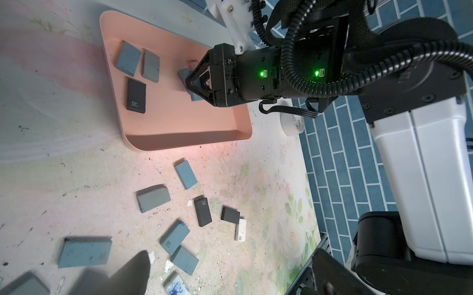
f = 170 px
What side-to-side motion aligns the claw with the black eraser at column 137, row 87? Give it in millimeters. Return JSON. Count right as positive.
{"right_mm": -148}
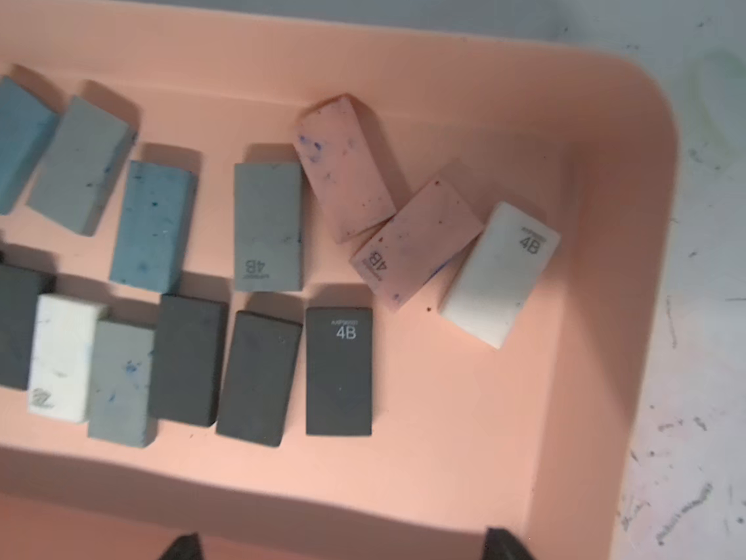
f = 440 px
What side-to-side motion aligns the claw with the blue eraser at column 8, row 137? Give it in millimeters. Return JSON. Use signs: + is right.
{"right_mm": -127}
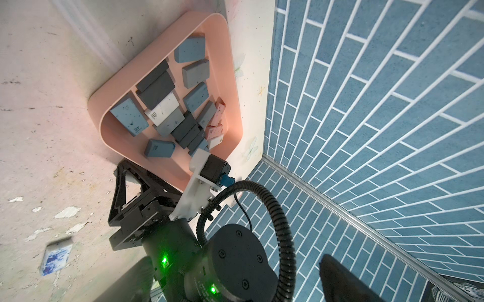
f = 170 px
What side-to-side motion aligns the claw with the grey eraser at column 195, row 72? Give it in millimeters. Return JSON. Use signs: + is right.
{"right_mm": -58}
